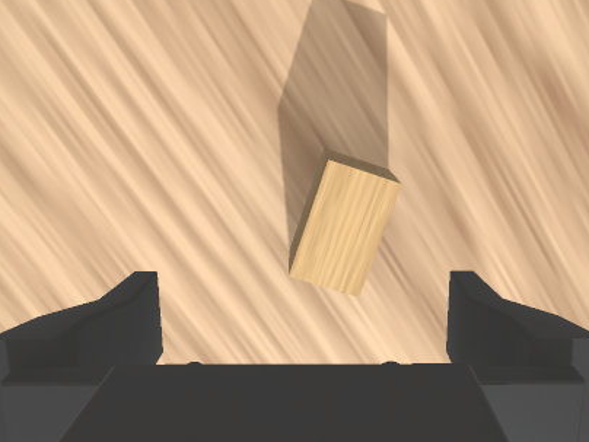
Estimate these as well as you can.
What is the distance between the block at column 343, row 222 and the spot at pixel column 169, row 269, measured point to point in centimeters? The distance is about 8.0 cm.
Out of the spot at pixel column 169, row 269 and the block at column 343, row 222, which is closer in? The block at column 343, row 222 is closer.
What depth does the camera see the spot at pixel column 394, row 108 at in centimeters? About 21.9 cm from the camera.
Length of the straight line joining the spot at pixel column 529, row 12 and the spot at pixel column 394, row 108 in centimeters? Close to 6.3 cm.
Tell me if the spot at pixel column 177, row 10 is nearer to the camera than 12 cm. No
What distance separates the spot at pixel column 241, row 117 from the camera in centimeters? Close to 22.0 cm.
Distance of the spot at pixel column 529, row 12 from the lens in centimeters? Looks like 20.9 cm.
